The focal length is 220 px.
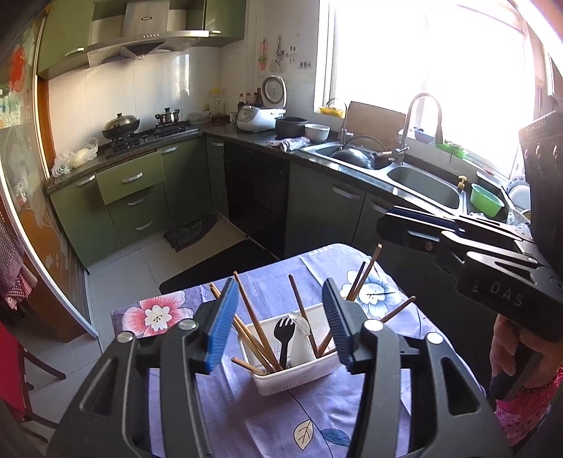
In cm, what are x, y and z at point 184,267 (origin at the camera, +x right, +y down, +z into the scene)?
(-68.6, 26.3, 143.2)

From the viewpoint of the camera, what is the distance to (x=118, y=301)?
3.623 ft

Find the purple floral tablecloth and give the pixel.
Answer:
(282,419)

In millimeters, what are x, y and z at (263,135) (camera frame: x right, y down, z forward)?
(-106, -594, 1264)

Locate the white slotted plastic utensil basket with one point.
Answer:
(299,382)

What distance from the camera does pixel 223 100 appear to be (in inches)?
74.00

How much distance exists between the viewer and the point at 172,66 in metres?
1.385

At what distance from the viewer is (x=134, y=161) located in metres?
1.102

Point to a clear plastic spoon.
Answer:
[299, 322]

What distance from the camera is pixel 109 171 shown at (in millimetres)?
994

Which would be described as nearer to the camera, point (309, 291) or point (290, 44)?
point (309, 291)

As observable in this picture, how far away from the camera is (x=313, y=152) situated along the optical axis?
1.005 meters

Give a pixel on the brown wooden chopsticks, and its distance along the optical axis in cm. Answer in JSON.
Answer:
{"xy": [258, 328], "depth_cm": 21.7}

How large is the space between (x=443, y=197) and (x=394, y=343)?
1.138m

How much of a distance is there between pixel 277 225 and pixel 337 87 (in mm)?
1086

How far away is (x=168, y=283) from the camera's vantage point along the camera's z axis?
130.2 centimetres

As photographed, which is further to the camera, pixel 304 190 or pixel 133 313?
pixel 304 190

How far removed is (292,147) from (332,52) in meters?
0.946

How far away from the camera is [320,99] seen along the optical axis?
1343mm

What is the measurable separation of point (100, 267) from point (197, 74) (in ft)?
6.448

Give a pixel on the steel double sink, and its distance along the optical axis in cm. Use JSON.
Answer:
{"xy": [387, 169], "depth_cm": 87.6}

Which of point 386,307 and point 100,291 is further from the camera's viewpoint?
point 100,291

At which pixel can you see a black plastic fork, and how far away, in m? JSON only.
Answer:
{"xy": [283, 333], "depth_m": 0.238}
